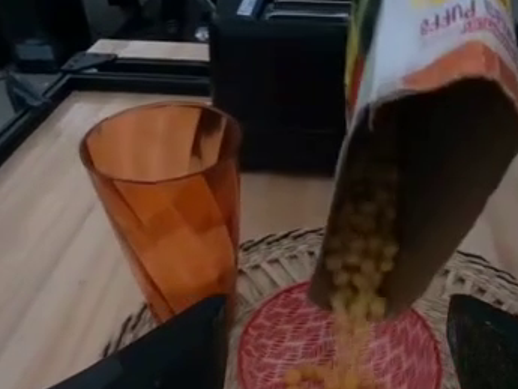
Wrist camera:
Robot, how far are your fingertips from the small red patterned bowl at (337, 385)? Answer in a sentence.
The gap between the jaw tips and the small red patterned bowl at (337, 385) is about 7.2 inches.
